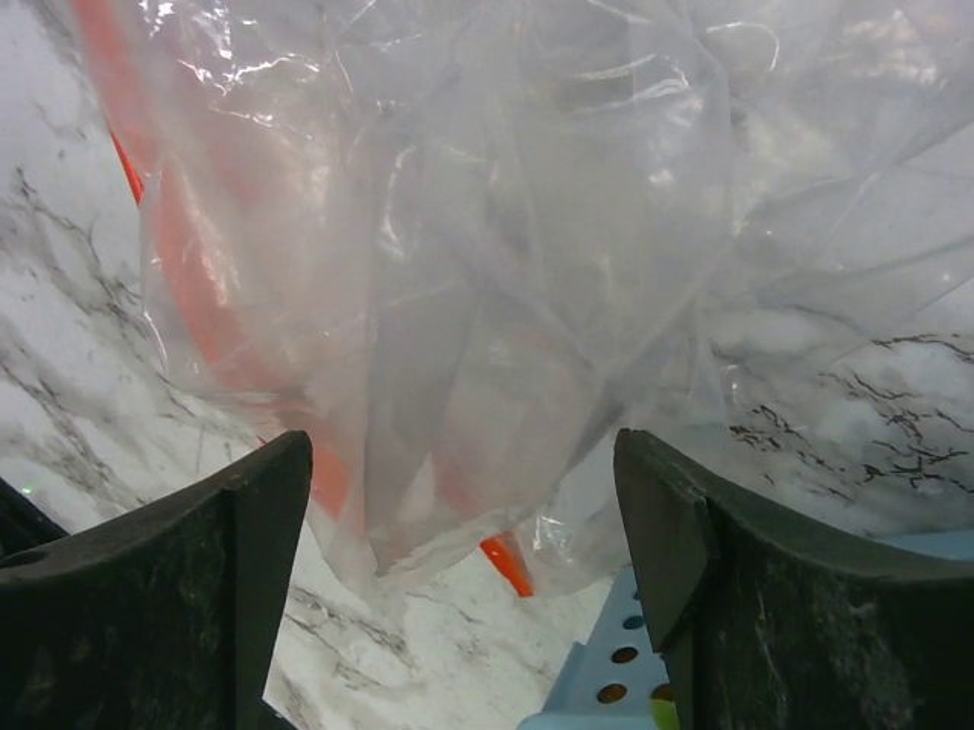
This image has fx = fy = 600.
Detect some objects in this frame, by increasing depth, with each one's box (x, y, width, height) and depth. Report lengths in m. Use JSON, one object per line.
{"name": "light blue plastic basket", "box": [519, 569, 149, 161], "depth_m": 0.162}
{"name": "clear plastic bag", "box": [75, 0, 899, 586], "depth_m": 0.214}
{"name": "orange plastic object", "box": [72, 0, 462, 598], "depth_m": 0.275}

